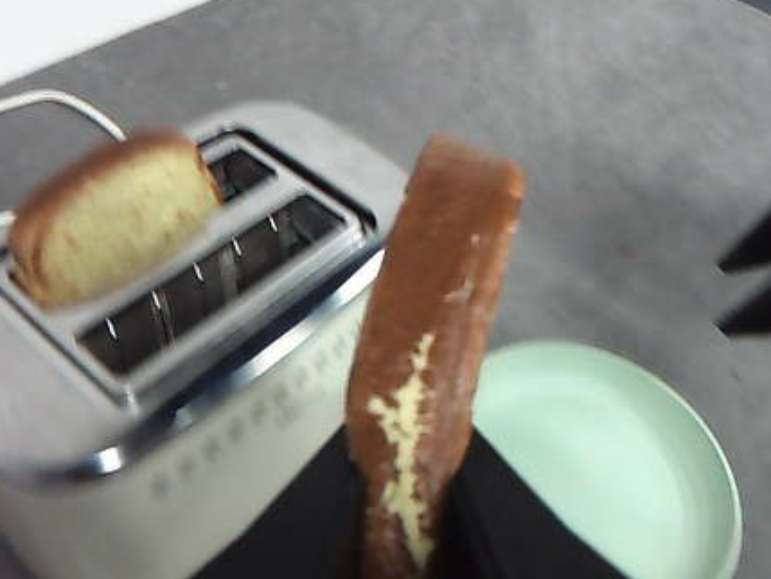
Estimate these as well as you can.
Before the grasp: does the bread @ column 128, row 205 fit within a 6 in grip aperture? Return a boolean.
true
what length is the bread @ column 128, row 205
Judging from the image, the bread @ column 128, row 205 is about 4.0 in long.
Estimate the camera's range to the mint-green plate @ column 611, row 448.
From the lens, the mint-green plate @ column 611, row 448 is about 21.9 in away.
